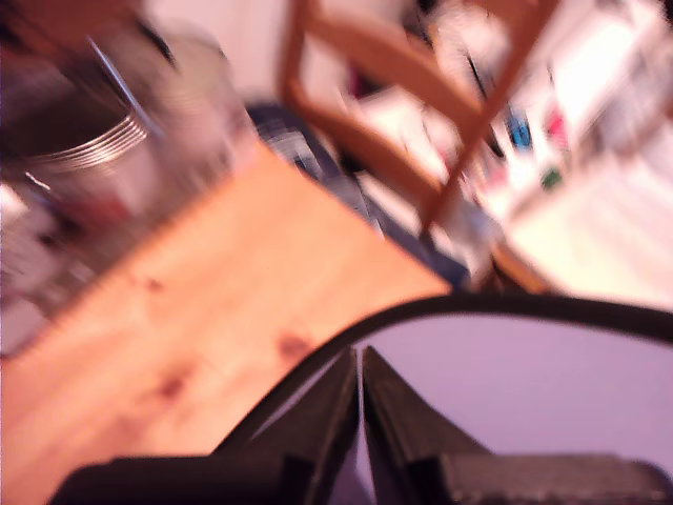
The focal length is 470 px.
what depth is the spot at x=45, y=141 at
A) 219mm B) 809mm C) 338mm D) 523mm
Answer: C) 338mm
Straight-line distance, the spot at x=410, y=476 to the spot at x=299, y=484?
Answer: 19mm.
what's the gap in depth from the spot at x=318, y=407 to the spot at x=111, y=108
A) 272mm B) 150mm
Answer: A) 272mm
Find which of the spot at x=76, y=107 and the spot at x=410, y=476 lies farther from the camera.
A) the spot at x=410, y=476 B) the spot at x=76, y=107
Answer: B) the spot at x=76, y=107
Work out whether the spot at x=299, y=484 or the spot at x=15, y=155 is the more distant one.
A) the spot at x=15, y=155 B) the spot at x=299, y=484
Answer: A) the spot at x=15, y=155
Roughly how far is the spot at x=15, y=155 from the spot at x=45, y=141 in the actual scene?
A) 22mm B) 40mm
Answer: A) 22mm
How distant is the spot at x=318, y=407 from the spot at x=76, y=107?
A) 357mm B) 253mm
Answer: A) 357mm
